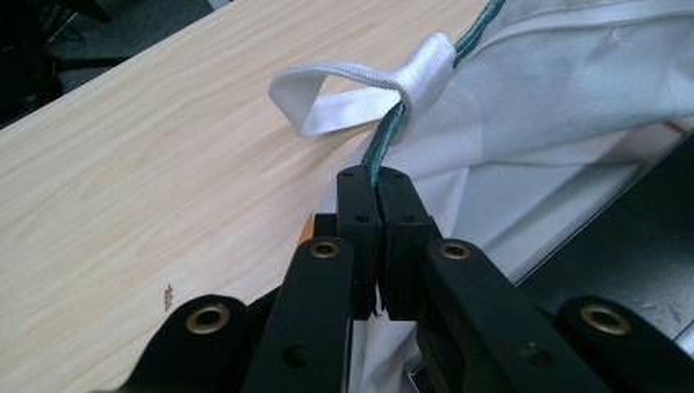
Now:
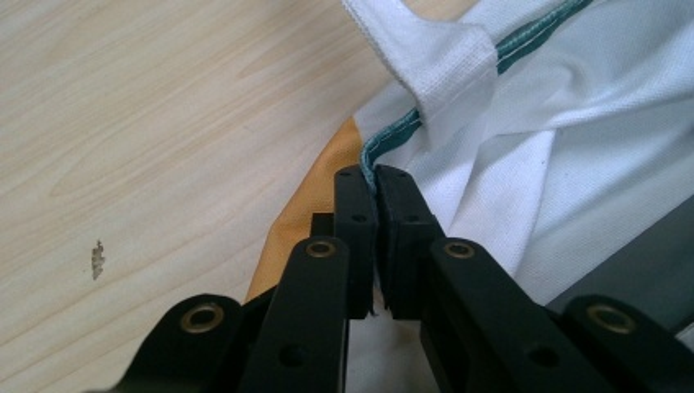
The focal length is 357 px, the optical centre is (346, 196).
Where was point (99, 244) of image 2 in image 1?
[169, 287]
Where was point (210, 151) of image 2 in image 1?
[244, 220]
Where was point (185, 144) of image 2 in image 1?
[228, 217]
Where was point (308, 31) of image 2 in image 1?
[308, 139]
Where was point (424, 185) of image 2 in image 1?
hidden
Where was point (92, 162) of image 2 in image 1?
[165, 232]
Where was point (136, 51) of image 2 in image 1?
[195, 157]
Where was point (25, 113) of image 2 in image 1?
[121, 201]
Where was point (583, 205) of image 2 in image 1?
[491, 243]
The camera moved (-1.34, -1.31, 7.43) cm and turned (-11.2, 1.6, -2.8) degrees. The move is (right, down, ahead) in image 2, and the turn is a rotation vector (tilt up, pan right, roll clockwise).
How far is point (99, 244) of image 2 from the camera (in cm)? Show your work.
Match in image 1: (169, 287)
Lens distortion: small
Without the rotation = (169, 287) rotated by (11.2, -1.6, 2.8) degrees = (159, 207)
Disparity in x = 159 − 99 = 60 px
Pixels from centre = 159 − 346 = -187 px
Depth = (focal length × move right − pixels from centre × move ahead) / disparity = (357 × (-1.34) − (-187) × 7.43) / 60 = (-478.38 − (-1389.41)) / 60 = 911.03 / 60 = 15.2 cm
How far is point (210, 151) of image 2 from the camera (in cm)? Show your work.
Match in image 1: (244, 220)
Lens distortion: small
Without the rotation = (244, 220) rotated by (11.2, -1.6, 2.8) degrees = (233, 144)
Disparity in x = 233 − 210 = 23 px
Pixels from centre = 233 − 346 = -113 px
Depth = (focal length × move right − pixels from centre × move ahead) / disparity = (357 × (-1.34) − (-113) × 7.43) / 23 = (-478.38 − (-839.59)) / 23 = 361.21 / 23 = 15.7 cm
